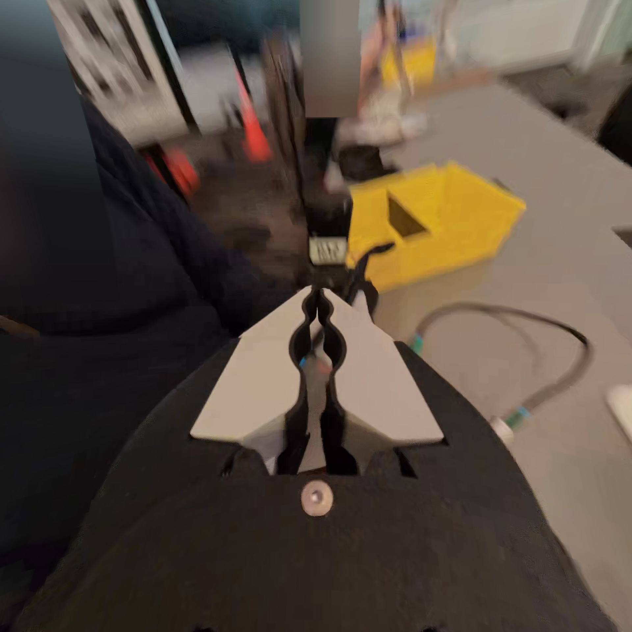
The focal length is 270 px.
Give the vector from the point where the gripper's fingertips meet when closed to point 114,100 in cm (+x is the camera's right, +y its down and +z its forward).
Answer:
(-43.5, -44.9, 42.0)

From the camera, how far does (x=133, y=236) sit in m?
0.279

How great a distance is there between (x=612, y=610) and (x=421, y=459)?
1.152 ft

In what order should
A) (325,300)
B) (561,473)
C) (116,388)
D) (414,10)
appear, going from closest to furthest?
(325,300) → (116,388) → (561,473) → (414,10)

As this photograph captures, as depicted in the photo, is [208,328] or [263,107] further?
[263,107]

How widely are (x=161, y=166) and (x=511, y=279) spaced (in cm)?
85.1

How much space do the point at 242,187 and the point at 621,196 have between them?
277.9 cm

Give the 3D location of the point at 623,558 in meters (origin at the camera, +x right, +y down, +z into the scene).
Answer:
(0.278, 0.219, 0.240)

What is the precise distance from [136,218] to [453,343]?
1.463 ft

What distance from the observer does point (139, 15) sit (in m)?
0.528

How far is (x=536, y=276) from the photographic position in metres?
0.458

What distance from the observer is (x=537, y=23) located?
3376mm

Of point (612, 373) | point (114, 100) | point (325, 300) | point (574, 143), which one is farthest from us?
point (574, 143)

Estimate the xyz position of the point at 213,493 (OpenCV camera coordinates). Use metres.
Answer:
(-0.019, 0.033, 0.050)

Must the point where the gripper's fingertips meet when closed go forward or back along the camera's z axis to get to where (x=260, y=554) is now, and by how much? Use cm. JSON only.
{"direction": "back", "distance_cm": 11.0}

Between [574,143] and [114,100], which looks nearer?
[114,100]

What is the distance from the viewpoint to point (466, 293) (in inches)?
18.11

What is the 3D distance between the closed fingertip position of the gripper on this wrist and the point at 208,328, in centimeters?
25.9

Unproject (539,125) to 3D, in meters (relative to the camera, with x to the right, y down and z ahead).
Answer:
(0.732, -0.623, 0.868)

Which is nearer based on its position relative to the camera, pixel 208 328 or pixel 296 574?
pixel 296 574

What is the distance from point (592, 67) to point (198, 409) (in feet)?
18.276

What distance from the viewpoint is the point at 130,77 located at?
56.7 centimetres

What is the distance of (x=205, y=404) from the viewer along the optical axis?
0.072 m

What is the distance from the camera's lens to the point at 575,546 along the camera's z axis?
249mm

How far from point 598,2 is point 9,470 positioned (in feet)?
19.629

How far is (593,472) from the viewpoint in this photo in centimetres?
28.0

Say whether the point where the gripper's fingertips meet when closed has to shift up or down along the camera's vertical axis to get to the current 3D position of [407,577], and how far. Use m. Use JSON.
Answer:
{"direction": "down", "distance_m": 0.055}
